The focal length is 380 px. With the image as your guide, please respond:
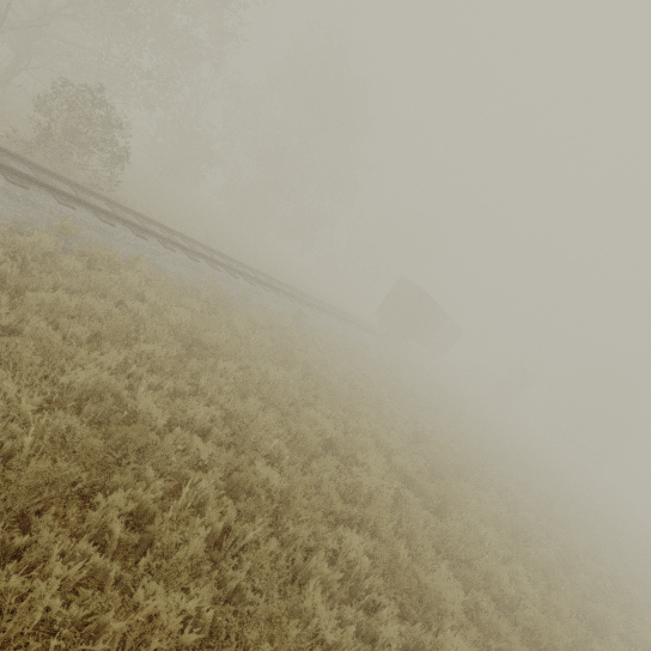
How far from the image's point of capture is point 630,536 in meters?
23.2

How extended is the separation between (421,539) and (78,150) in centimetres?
1449

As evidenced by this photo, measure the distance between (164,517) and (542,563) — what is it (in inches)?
356

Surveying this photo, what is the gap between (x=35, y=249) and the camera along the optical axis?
24.2 feet

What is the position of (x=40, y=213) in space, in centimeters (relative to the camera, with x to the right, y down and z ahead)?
(-611, -240, 856)

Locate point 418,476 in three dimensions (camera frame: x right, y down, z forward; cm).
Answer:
(215, 349, 868)

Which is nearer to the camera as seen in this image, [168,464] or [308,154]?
[168,464]

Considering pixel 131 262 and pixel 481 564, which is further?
pixel 131 262

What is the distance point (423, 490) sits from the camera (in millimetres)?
8569

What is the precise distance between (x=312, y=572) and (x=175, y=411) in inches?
114

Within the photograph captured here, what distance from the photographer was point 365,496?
711 cm

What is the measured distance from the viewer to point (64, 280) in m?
7.00

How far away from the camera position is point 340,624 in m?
4.57

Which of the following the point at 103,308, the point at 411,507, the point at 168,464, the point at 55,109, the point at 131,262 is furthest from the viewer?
the point at 55,109

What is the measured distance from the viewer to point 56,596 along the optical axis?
9.49ft

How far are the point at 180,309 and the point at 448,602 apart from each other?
740cm

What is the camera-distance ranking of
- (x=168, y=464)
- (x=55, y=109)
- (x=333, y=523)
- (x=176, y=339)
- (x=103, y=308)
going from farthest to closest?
(x=55, y=109) → (x=176, y=339) → (x=103, y=308) → (x=333, y=523) → (x=168, y=464)

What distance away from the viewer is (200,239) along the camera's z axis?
1840 cm

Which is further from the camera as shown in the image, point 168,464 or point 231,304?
point 231,304
